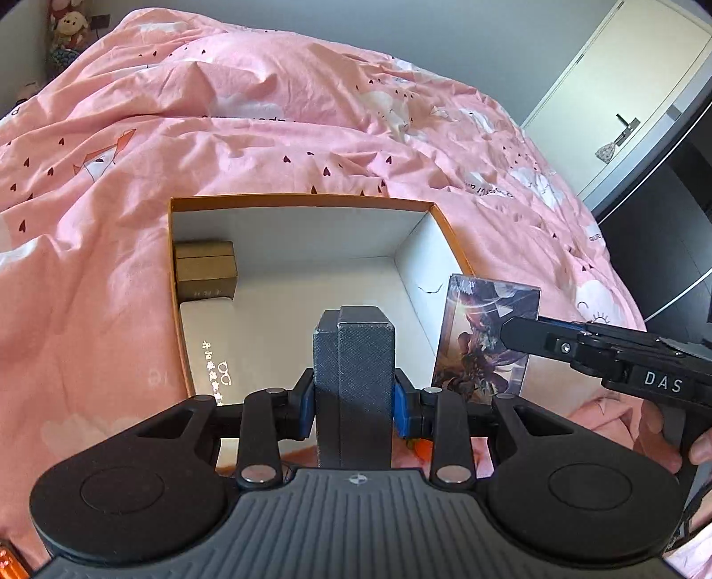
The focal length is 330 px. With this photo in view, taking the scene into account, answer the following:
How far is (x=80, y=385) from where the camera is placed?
0.706 feet

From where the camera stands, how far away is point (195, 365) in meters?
0.262

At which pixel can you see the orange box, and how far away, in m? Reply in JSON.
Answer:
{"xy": [448, 230], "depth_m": 0.373}

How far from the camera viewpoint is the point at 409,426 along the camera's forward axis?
0.332 feet

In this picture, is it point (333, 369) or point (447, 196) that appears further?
point (447, 196)

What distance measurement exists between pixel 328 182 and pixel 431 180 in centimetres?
21.0

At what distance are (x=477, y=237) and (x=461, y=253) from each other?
0.263ft

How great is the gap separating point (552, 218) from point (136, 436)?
89.8 centimetres

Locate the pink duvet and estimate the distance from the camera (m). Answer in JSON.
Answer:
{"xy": [267, 134], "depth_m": 0.495}

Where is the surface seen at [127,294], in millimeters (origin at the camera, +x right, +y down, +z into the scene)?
(-228, -3, 274)

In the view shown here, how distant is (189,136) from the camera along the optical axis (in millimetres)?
392

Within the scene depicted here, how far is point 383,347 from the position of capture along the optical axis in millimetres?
123

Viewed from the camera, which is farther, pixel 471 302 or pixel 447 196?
pixel 447 196

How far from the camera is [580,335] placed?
140 mm

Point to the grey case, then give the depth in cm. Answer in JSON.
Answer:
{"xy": [353, 356], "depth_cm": 12.3}

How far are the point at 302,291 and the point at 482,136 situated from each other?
34.29 inches

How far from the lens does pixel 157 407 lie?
244 mm

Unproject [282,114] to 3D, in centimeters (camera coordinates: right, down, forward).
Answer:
(-13.3, -32.9, 52.4)

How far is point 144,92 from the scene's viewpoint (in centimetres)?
39.1

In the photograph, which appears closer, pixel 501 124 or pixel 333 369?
pixel 333 369
